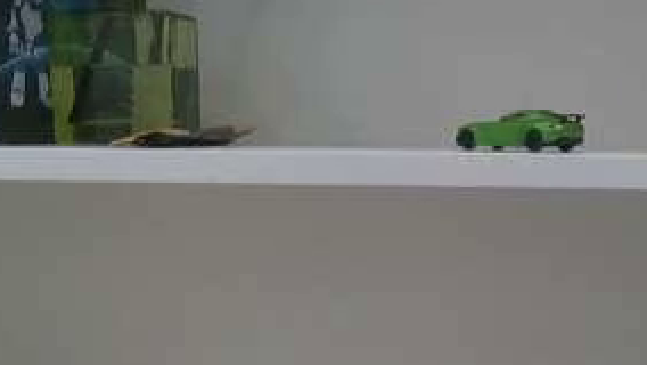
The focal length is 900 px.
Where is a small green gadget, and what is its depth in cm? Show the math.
Position in the image: (520, 133)
Opposite edges: (456, 131), (584, 131)
Span in pixels = 584 − 456 = 128 px
Real span ≈ 8.0 cm
Depth = focal length × real span / span in pixels = 900 × 8.0 / 128 = 56.2 cm
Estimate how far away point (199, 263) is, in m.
0.753
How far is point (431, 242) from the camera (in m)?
0.732
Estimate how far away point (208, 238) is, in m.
0.748
